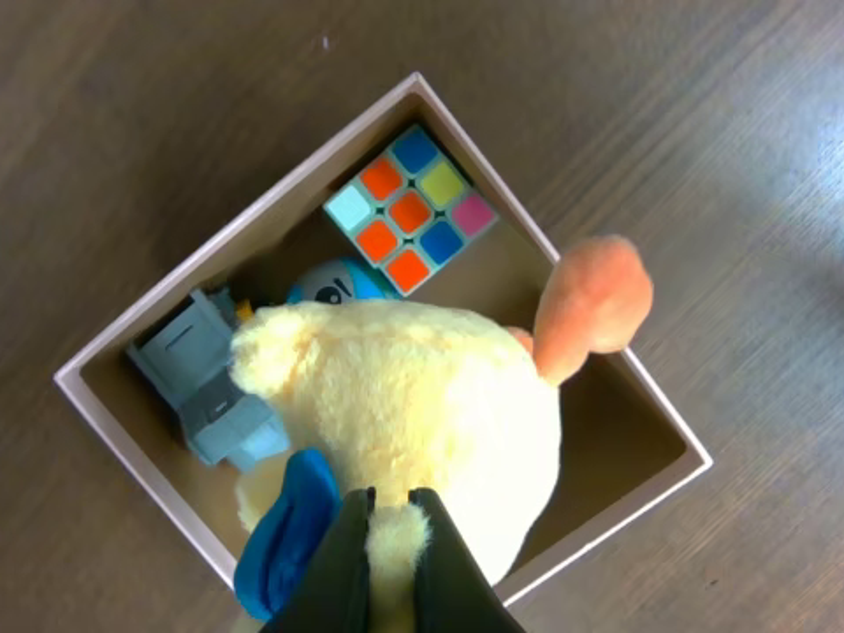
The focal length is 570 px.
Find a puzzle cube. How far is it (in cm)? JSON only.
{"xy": [408, 210], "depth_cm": 25.6}
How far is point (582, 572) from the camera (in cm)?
33.0
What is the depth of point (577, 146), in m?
0.302
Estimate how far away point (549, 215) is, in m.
0.307
